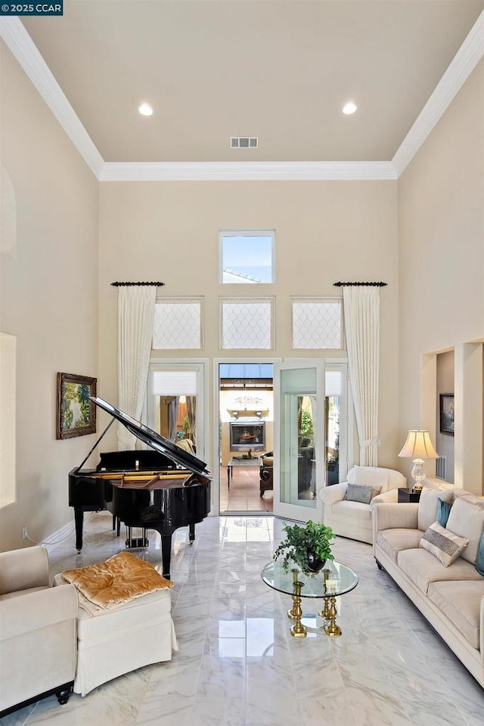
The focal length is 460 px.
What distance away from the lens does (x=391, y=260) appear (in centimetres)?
720

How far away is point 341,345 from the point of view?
23.6ft

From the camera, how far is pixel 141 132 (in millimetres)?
6266

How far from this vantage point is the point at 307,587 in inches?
141

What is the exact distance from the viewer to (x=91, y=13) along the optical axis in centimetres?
428

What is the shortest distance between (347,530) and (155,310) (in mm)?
4239

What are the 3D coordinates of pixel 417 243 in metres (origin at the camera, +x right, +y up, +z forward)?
(2.43, 1.65, 6.38)

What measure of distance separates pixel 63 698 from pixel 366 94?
6.45m

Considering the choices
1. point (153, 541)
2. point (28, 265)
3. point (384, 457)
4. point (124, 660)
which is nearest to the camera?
point (124, 660)

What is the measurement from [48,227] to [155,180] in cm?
245

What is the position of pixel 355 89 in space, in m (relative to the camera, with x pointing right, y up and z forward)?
(1.33, 3.21, 5.39)

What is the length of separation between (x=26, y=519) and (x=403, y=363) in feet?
17.7

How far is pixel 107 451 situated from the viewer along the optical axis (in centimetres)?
720

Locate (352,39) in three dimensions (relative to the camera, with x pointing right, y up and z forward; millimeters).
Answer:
(1108, 3256, 4625)

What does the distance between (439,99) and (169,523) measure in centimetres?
566

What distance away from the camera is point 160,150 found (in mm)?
6719

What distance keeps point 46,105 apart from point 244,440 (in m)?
8.55

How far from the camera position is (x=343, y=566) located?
3.96 m

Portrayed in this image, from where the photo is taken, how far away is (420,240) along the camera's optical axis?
20.5ft

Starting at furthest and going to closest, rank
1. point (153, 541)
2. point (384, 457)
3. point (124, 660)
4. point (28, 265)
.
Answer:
point (384, 457) > point (153, 541) > point (28, 265) > point (124, 660)

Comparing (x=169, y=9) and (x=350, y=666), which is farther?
(x=169, y=9)

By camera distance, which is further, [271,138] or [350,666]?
[271,138]
